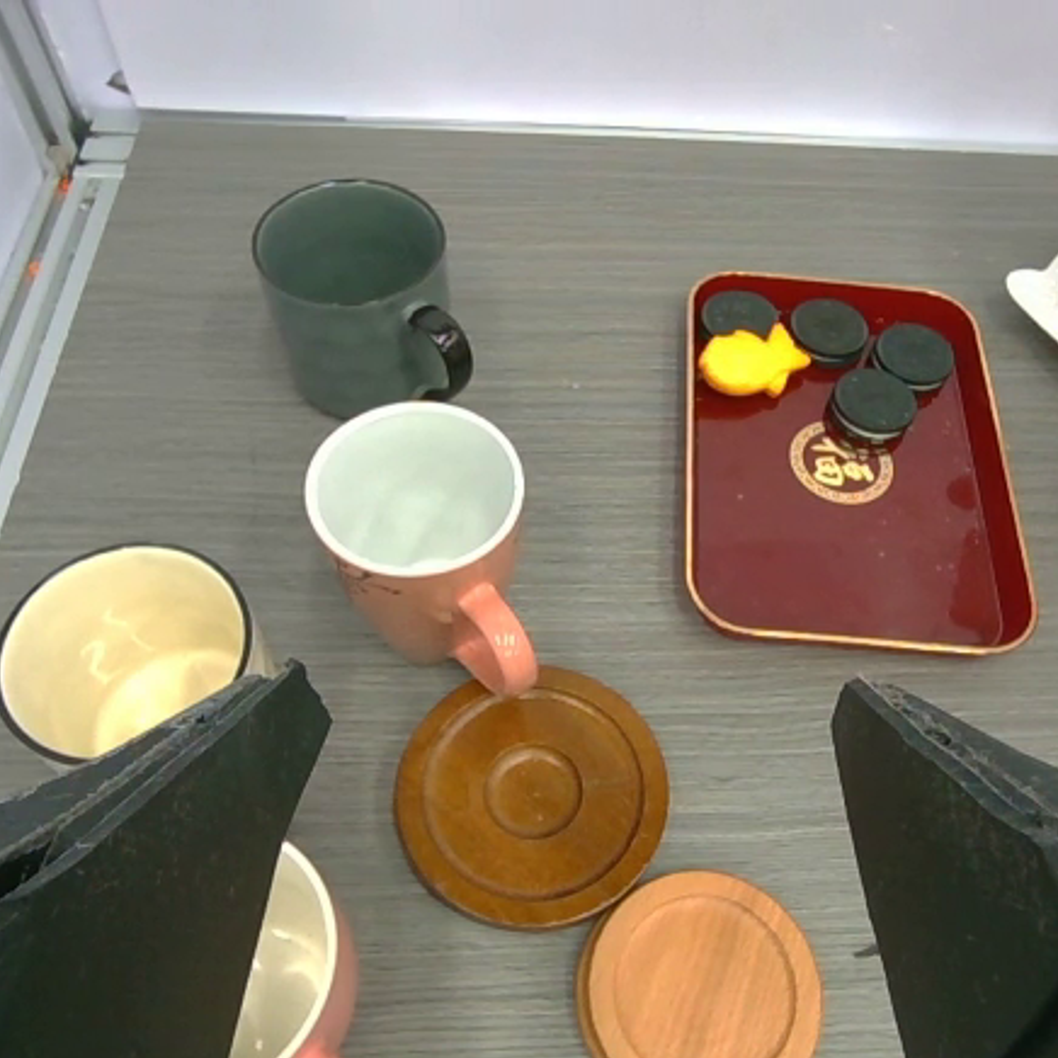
Were the pink mug at column 416, row 479 swapped with the cream mug at column 132, row 632, would the pink mug at column 416, row 479 move toward the right side of the frame?
no
With sorted(objs, key=lambda o: o.x), would the cream mug at column 132, row 632 appear before or after a detection at the image's centre column?
before
